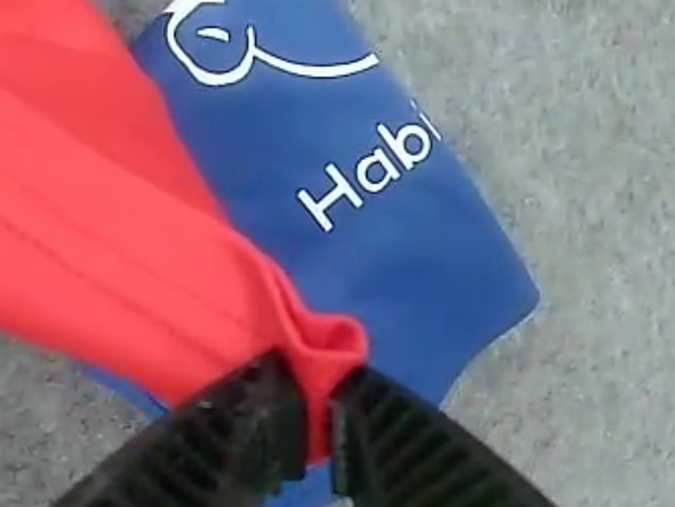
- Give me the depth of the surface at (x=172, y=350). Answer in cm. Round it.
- 16 centimeters from the camera.
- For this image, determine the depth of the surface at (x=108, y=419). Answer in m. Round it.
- About 0.31 meters from the camera.
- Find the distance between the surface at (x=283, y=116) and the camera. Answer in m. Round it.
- 0.29 meters or so.
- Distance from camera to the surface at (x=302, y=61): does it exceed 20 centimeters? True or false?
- true
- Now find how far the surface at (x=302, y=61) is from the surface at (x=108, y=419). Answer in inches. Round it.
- approx 5 inches
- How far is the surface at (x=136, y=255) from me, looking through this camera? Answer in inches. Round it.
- That's 7 inches.
